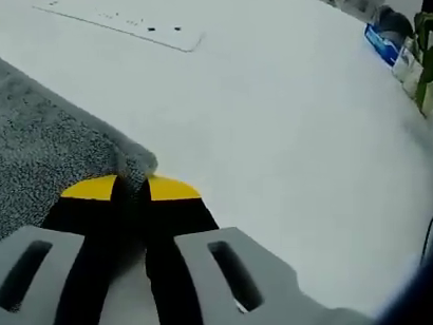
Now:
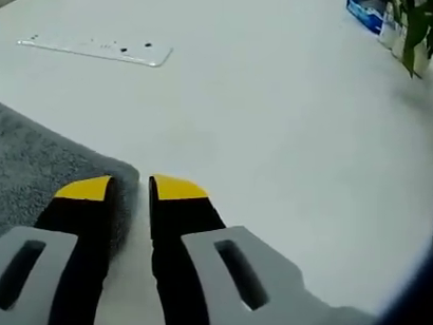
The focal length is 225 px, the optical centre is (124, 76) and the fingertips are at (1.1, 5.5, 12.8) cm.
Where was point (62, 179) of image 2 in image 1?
[81, 161]
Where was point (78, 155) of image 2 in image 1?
[102, 134]
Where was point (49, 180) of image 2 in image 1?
[64, 160]
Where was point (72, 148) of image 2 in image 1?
[94, 125]
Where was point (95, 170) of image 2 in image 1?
[116, 156]
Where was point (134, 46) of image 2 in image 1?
[163, 28]
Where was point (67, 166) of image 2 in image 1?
[87, 145]
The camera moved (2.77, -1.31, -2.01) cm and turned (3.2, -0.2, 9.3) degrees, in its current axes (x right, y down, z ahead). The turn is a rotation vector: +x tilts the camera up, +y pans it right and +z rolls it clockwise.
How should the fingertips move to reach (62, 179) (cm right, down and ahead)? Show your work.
Same point in image 1: (81, 161)
Lens distortion: too large to triangulate
Depth ~ 14.9 cm
Right of the camera ~ -4.6 cm
Down from the camera ~ 7.6 cm
Offset = (right, down, depth) - fingertips = (-4.6, 7.6, 14.9) - (1.1, 5.5, 12.8) = (-5.7, 2.1, 2.1) cm
Between the fingers? no
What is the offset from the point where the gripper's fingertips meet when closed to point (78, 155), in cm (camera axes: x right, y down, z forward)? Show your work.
Same point in image 1: (102, 134)
Lens distortion: too large to triangulate
Depth ~ 16.6 cm
Right of the camera ~ -3.6 cm
Down from the camera ~ 6.2 cm
Offset = (right, down, depth) - fingertips = (-3.6, 6.2, 16.6) - (1.1, 5.5, 12.8) = (-4.7, 0.7, 3.8) cm
Between the fingers? no
